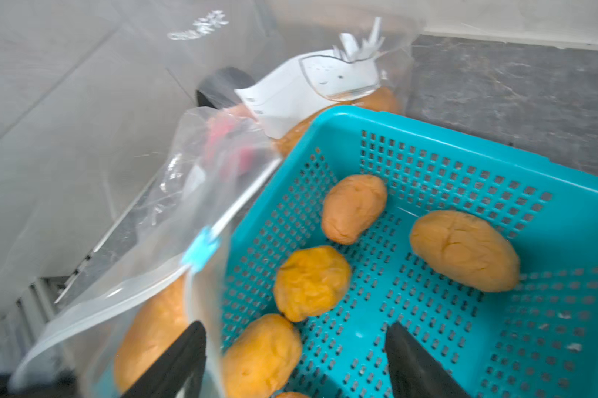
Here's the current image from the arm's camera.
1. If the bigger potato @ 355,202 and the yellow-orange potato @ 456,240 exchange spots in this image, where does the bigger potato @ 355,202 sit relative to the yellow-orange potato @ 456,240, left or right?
Right.
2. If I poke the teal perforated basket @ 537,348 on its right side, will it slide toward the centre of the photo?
Yes.
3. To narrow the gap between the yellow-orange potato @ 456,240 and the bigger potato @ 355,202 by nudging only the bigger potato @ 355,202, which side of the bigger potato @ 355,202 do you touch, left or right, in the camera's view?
Left.
